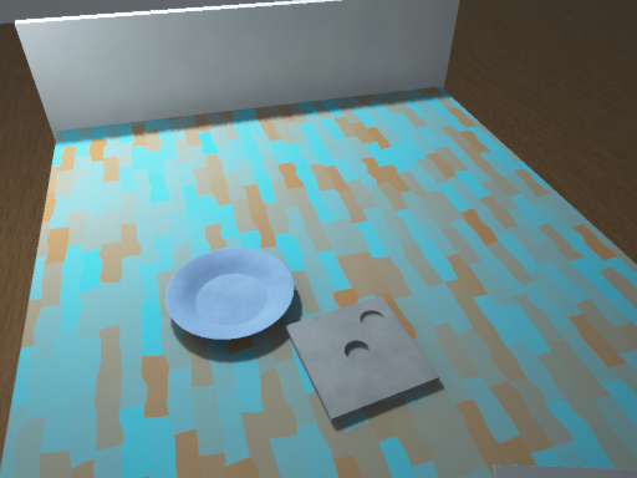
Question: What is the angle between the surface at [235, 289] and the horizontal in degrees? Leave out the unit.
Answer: 0

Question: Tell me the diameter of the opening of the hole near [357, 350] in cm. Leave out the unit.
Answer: 3

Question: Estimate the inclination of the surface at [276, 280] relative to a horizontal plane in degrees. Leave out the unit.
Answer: 28

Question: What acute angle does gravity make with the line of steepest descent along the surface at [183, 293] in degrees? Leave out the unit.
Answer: 62

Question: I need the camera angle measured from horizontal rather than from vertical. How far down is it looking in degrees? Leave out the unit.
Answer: 40

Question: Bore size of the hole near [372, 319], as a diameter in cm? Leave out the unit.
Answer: 3

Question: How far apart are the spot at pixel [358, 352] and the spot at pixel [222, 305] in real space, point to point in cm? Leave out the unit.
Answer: 21

